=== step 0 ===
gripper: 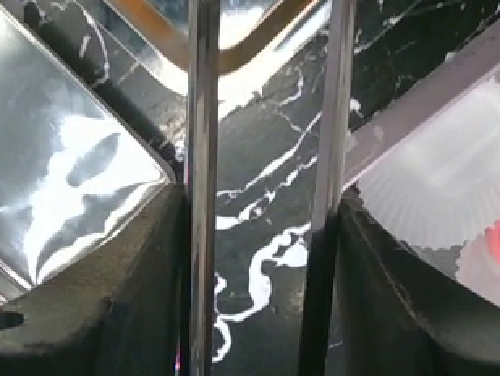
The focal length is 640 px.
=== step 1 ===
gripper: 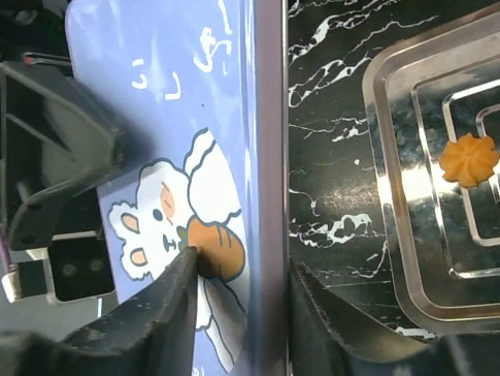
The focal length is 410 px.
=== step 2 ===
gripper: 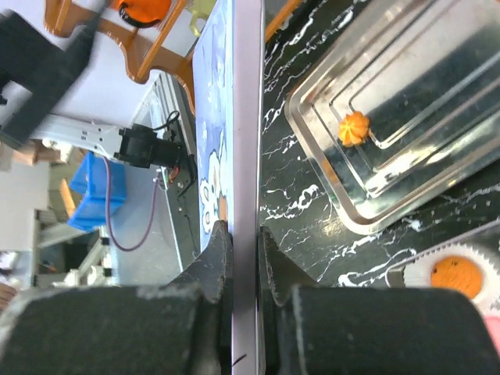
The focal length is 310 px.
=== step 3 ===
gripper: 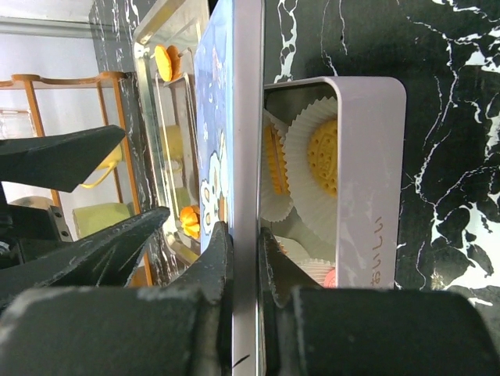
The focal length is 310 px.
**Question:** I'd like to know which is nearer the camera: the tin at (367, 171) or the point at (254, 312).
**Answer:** The point at (254, 312).

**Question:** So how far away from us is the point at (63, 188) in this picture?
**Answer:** 25.4 cm.

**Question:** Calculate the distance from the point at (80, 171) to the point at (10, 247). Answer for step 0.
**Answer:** 6.3 cm.

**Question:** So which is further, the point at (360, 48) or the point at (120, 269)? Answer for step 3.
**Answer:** The point at (120, 269).

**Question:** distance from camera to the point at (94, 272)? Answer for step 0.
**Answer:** 9.5 cm.

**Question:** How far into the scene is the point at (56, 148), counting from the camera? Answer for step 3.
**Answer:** 22.4 cm.

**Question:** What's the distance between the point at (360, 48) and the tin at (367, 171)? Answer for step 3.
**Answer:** 7.5 cm.

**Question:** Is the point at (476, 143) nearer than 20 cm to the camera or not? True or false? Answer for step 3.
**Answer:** True.

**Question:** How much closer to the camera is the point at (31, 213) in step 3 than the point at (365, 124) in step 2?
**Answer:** 15.3 cm.

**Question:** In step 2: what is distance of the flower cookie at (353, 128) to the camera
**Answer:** 39.4 cm.

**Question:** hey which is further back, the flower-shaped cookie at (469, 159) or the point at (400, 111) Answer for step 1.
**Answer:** The point at (400, 111).

